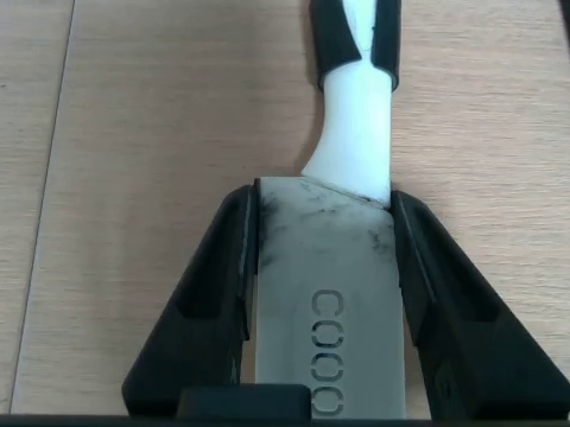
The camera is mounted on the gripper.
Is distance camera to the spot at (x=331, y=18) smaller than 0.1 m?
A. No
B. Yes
A
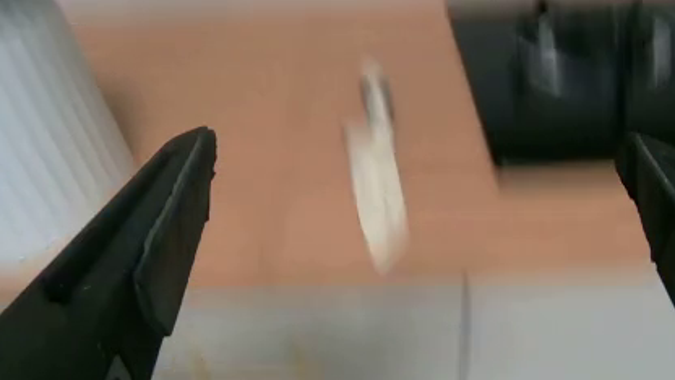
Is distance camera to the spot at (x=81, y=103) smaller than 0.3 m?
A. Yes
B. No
B
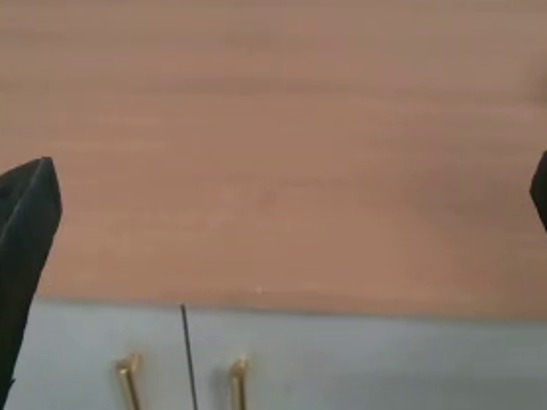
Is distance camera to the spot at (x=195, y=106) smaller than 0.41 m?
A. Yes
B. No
B
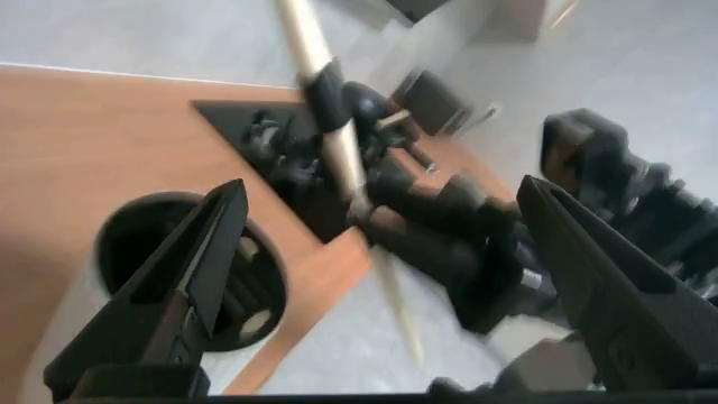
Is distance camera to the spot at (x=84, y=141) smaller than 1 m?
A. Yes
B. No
A
